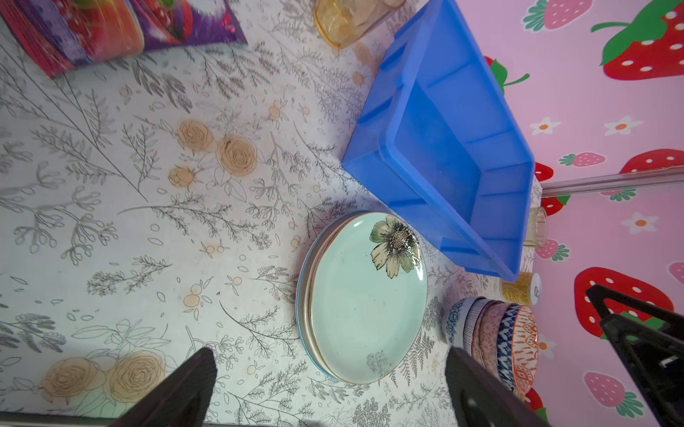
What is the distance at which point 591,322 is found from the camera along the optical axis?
0.64 metres

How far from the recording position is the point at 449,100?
16.67 inches

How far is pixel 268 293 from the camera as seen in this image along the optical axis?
0.27 m

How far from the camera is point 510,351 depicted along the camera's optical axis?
1.090ft

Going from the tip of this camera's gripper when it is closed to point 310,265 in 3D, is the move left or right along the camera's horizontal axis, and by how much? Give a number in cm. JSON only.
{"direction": "left", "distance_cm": 2.4}

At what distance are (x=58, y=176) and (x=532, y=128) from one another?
0.94 meters

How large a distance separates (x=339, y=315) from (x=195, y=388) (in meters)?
0.23

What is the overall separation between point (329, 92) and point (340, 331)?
287mm

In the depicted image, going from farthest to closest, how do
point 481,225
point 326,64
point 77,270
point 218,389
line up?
point 481,225
point 326,64
point 218,389
point 77,270

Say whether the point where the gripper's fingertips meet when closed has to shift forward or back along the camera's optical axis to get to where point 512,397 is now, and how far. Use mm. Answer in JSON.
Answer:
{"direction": "back", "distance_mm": 26}

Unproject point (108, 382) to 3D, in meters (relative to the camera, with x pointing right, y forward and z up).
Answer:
(-0.179, 0.190, -0.118)

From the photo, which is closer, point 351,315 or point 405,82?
point 405,82

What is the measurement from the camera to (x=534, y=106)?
0.62 m

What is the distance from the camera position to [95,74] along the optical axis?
0.622 feet

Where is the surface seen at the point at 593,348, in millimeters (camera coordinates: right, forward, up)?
(676, 617, -298)

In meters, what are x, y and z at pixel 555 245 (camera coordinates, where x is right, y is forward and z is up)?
(0.720, 0.770, -0.063)

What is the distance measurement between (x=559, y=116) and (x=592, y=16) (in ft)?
0.75

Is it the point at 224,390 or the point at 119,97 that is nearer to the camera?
the point at 119,97

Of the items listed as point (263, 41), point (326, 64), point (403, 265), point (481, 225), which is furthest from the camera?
point (481, 225)

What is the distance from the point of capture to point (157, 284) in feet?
0.69

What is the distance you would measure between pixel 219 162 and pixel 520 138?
508mm

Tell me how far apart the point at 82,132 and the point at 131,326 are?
0.490 feet

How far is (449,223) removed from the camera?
1.061 feet

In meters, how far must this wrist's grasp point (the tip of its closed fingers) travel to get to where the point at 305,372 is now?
0.23

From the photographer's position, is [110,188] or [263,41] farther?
[263,41]

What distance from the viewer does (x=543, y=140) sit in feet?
2.28

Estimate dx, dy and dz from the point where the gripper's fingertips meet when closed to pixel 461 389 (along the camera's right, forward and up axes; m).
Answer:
(0.050, -0.003, -0.008)
